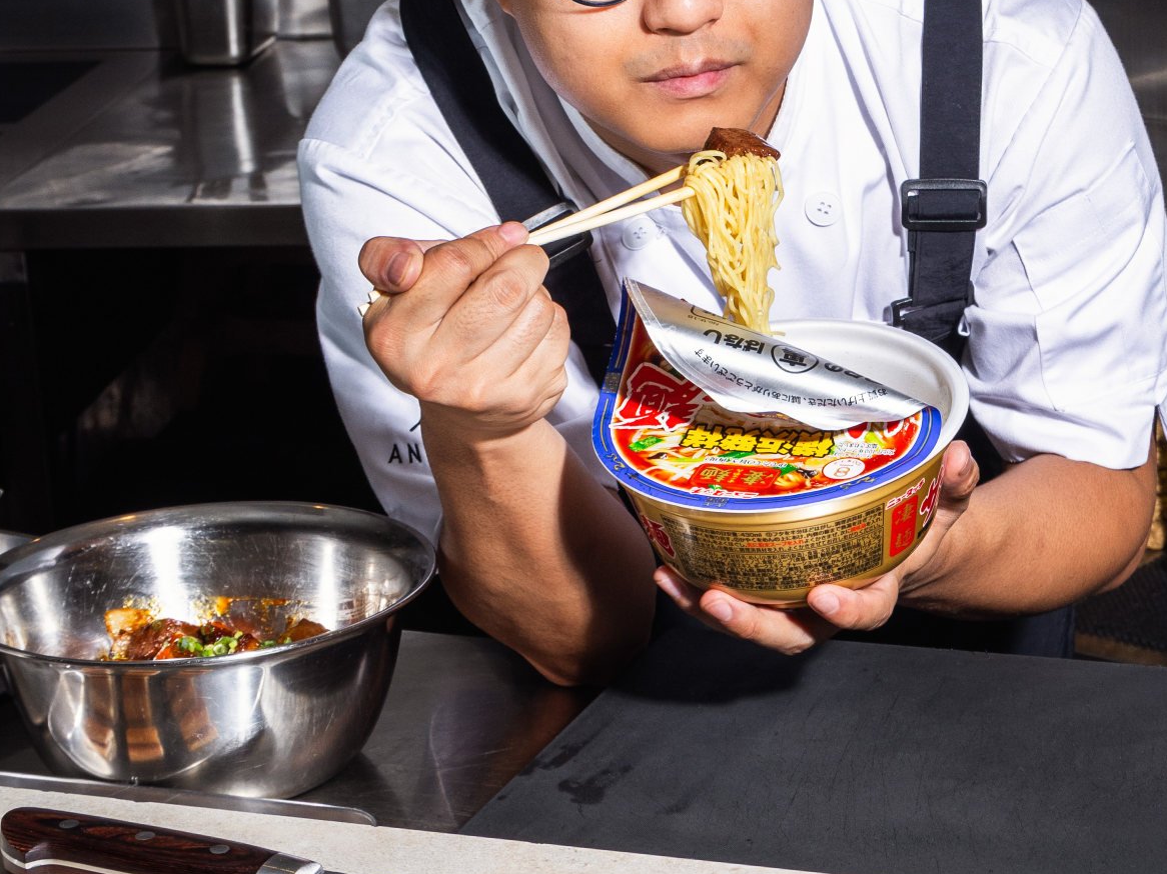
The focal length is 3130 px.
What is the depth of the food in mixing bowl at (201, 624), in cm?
158.6
